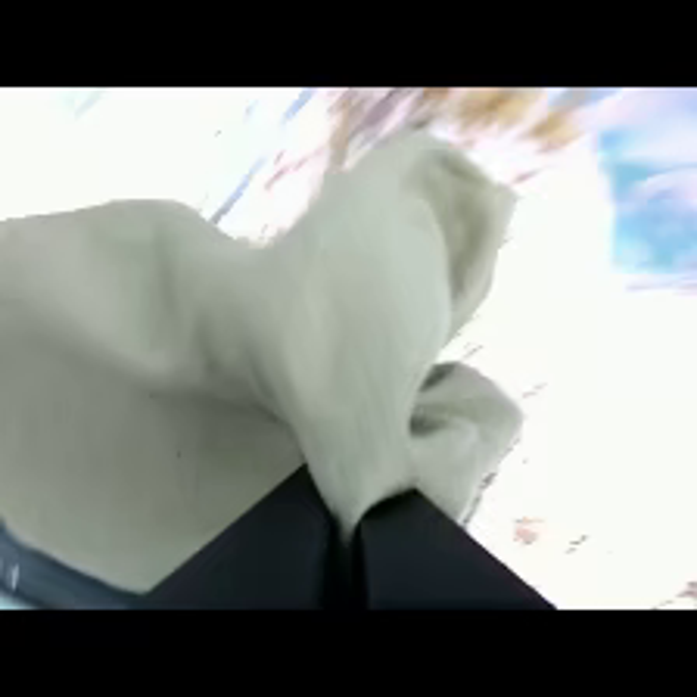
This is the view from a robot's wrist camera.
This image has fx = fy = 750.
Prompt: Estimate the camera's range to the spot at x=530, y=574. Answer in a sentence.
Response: Looking through the camera, the spot at x=530, y=574 is about 45.8 cm away.

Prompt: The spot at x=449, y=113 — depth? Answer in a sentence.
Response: The estimated depth of the spot at x=449, y=113 from the camera is 51.7 cm.

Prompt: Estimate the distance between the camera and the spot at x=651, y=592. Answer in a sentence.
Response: Relative to the camera, the spot at x=651, y=592 sits at a depth of 45.7 cm.

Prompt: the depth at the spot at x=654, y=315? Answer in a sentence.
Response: The spot at x=654, y=315 lies at roughly 48.6 cm from the camera.

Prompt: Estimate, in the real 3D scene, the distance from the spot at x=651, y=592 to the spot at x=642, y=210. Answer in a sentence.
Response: In the real scene, the spot at x=651, y=592 and the spot at x=642, y=210 are separated by 24.8 cm, point to point.

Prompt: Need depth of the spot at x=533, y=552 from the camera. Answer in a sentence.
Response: The distance from the camera to the spot at x=533, y=552 comes out to 46.0 cm.

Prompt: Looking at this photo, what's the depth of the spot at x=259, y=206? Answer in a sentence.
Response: The scene depth at the spot at x=259, y=206 is 50.3 cm.

